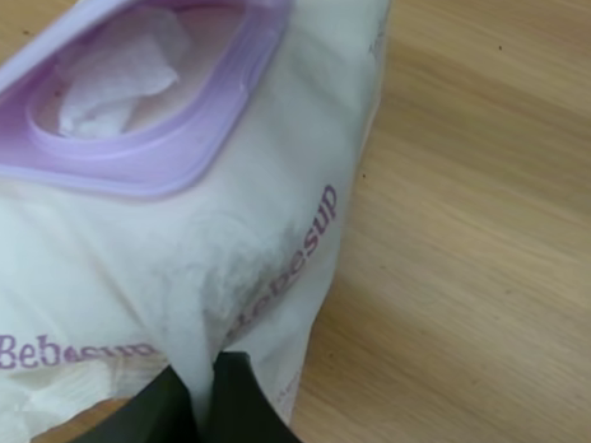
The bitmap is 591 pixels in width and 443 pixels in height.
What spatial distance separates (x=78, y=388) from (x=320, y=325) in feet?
0.304

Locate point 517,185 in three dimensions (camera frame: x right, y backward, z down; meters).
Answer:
(0.104, -0.238, -0.017)

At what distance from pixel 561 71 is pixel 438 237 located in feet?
0.437

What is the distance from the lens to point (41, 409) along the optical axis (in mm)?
150

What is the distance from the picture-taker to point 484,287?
0.210 meters

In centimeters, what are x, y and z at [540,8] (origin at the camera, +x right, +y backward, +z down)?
(14.5, -30.7, -12.7)

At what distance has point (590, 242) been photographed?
0.224m

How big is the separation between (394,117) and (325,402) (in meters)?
0.146

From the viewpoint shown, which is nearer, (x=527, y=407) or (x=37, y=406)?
(x=37, y=406)

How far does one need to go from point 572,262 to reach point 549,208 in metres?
0.028

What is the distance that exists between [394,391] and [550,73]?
0.653 feet

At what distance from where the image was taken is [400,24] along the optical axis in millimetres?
295

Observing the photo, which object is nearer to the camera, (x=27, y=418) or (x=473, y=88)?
(x=27, y=418)

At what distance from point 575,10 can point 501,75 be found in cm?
7.8

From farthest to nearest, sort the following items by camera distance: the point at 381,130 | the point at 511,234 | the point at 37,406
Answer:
the point at 381,130 → the point at 511,234 → the point at 37,406

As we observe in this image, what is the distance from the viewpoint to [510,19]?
11.84 inches

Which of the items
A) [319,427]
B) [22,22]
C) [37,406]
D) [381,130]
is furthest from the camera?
[22,22]

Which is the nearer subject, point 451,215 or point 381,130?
point 451,215

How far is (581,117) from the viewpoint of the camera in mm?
262

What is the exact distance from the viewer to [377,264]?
21.3 centimetres

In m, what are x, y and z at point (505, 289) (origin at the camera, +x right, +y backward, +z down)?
(0.087, -0.210, 0.029)

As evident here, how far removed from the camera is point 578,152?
0.251 metres

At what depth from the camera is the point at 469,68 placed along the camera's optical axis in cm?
27.8
